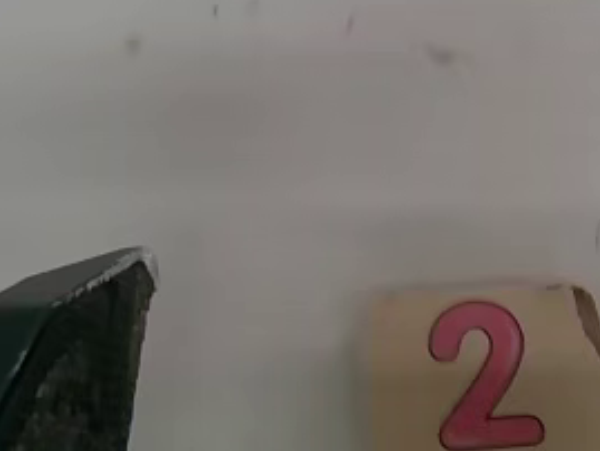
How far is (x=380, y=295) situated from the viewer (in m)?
0.128

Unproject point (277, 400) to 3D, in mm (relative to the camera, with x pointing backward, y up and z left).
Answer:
(-120, -24, 3)

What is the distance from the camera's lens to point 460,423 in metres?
0.113

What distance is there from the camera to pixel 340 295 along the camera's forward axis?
0.128 meters

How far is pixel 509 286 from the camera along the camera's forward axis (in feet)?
0.412

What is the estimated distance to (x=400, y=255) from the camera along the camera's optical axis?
131mm

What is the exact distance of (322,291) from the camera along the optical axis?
0.128m

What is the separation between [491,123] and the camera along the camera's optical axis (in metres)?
0.143

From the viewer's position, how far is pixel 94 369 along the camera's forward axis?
0.277 ft

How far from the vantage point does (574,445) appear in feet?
0.363
